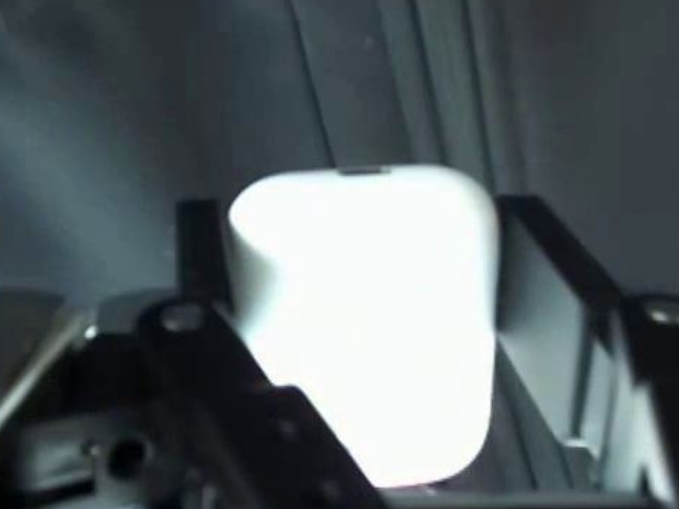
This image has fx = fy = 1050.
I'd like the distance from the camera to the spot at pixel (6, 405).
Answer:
10.4 centimetres
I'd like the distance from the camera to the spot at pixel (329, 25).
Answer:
20.4 centimetres
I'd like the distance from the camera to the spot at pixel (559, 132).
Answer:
22.5 centimetres
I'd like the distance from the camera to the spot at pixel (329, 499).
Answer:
9.0 centimetres
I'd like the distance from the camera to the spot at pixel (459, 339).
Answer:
16.9 centimetres
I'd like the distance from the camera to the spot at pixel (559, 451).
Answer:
26.5 centimetres
